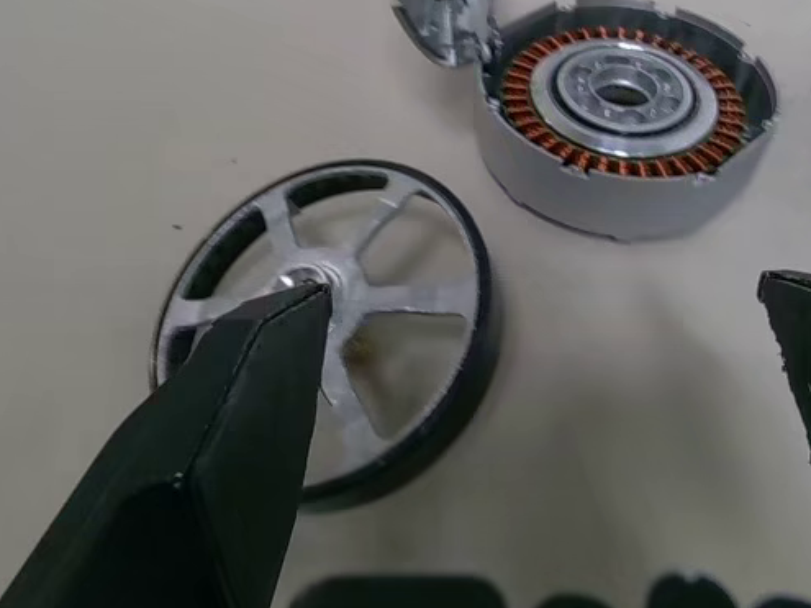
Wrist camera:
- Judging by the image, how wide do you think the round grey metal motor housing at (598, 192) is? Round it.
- 8 cm.
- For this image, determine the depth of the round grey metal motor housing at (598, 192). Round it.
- 17 cm.
